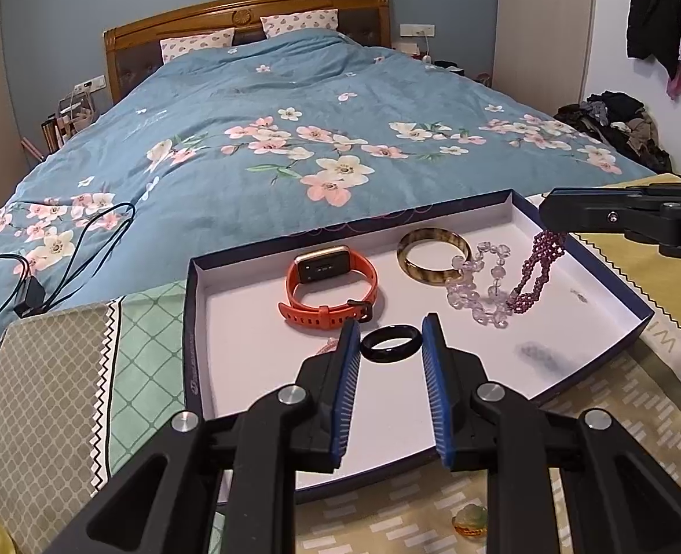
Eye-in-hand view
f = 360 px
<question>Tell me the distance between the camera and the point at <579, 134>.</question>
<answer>737 mm.</answer>
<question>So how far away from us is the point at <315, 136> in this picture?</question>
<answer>723 mm.</answer>
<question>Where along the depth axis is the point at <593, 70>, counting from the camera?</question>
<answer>1336 mm.</answer>
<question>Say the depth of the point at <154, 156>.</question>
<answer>699 mm.</answer>
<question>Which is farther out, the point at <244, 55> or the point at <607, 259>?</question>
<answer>The point at <244, 55>.</answer>
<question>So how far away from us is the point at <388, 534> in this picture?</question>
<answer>143 mm.</answer>
